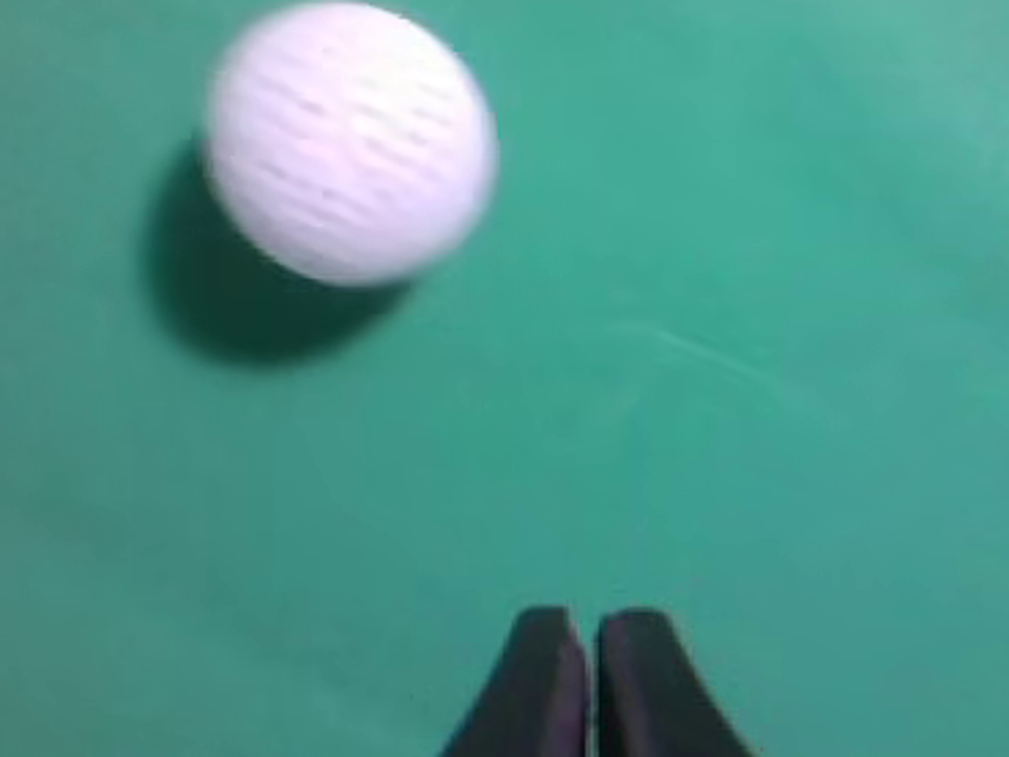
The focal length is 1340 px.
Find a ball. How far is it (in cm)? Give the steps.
Location: (351, 127)
Edges: (206, 143), (496, 143)
Size in the image = 496 - 206 = 290 px
Actual size ≈ 3.9 cm
Depth = focal length × actual size / size in the image = 1340 × 3.9 / 290 = 18.0 cm
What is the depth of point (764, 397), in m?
0.219
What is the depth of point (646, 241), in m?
0.217
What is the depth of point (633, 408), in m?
0.220
